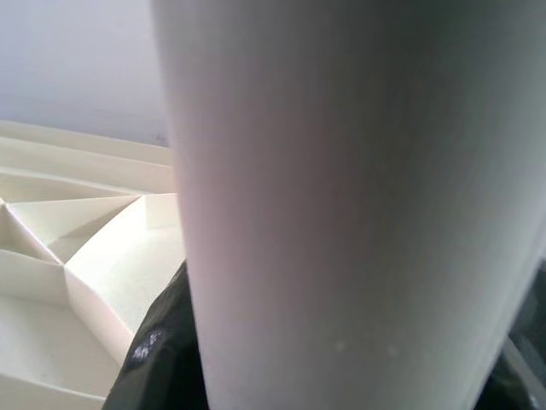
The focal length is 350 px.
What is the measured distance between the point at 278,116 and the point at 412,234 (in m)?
0.02

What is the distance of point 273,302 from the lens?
5.1 cm

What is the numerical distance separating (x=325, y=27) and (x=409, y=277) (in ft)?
0.11

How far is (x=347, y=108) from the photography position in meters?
0.04

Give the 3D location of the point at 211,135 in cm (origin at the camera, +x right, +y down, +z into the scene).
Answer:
(-0.8, -0.9, 4.6)

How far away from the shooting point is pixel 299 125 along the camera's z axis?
42 millimetres

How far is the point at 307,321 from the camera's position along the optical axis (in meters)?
0.05

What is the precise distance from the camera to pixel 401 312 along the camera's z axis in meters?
0.05

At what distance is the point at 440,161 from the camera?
0.04m

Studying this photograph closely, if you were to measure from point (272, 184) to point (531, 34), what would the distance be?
0.03 meters

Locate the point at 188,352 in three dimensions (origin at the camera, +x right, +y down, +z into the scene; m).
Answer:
(-0.015, 0.027, 0.061)

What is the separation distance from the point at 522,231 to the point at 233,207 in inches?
1.75

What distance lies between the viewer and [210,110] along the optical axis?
0.04m

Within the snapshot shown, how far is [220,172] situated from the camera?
4.7cm

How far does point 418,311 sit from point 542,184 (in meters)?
0.03

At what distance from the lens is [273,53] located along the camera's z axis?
0.129 feet

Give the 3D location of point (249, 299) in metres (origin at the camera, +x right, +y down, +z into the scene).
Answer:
(-0.004, 0.015, 0.053)
